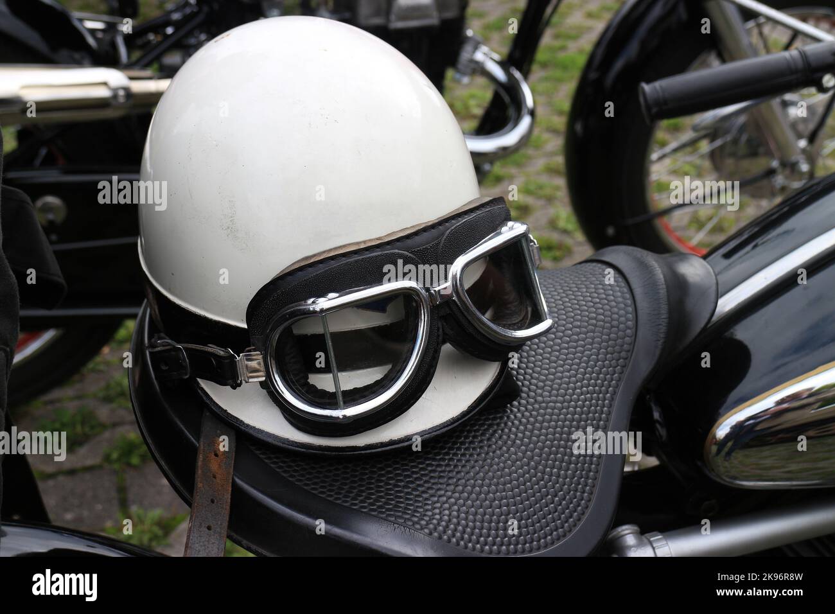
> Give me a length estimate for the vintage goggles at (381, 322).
My estimate is 227 millimeters.
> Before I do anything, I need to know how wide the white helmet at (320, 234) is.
I'd say 204 millimeters.
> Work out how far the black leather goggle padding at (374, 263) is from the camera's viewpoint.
659 millimeters.
